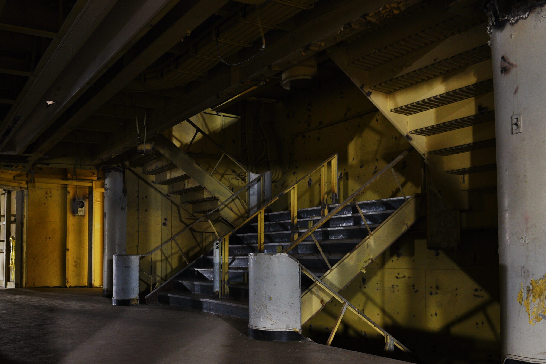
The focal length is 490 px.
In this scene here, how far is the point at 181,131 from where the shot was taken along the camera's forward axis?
10062 millimetres

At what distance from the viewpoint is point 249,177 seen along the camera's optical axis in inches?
379

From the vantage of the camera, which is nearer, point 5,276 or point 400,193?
point 400,193

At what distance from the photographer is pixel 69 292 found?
34.4ft

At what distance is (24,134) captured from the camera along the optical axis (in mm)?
7602

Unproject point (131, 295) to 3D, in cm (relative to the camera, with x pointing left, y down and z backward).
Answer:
(222, 178, -766)

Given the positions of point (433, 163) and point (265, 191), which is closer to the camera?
point (433, 163)

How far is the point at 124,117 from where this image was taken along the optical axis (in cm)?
755

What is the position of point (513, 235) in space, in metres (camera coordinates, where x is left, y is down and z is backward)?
(-1.66, 0.37, -3.37)

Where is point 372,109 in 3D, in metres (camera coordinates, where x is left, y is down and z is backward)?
(-1.66, -1.20, -8.08)

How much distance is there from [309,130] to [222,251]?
3.53 meters

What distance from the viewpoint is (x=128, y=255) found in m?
7.73

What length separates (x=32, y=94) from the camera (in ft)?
18.7

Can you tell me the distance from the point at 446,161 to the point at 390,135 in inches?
86.2

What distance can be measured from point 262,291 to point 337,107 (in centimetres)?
507

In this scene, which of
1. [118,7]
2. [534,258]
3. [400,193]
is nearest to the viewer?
[534,258]

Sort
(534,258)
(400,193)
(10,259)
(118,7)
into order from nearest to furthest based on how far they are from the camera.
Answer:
(534,258), (118,7), (400,193), (10,259)

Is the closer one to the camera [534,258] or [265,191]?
[534,258]

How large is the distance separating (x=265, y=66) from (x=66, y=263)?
9602 millimetres

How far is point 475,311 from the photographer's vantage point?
6387mm

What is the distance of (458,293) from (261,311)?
3350 mm

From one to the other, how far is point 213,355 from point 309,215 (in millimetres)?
4496

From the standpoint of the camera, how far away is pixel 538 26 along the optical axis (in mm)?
3314
